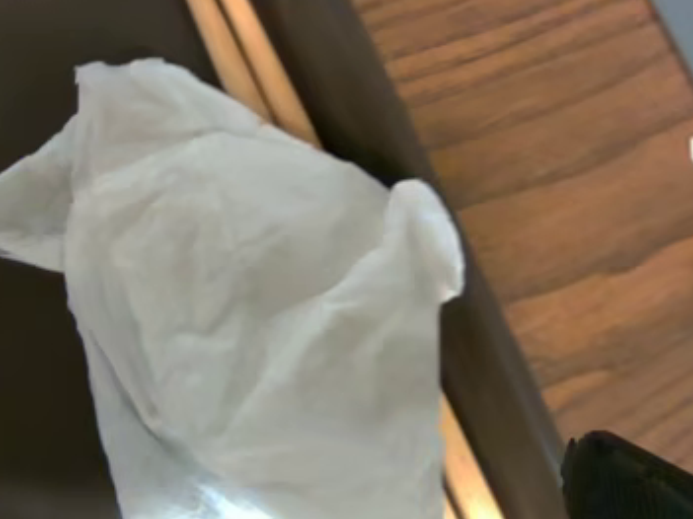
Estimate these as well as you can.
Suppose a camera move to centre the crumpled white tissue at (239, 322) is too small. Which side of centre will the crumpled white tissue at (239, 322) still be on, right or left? left
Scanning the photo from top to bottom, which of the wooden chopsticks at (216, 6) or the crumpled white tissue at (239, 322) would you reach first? the wooden chopsticks
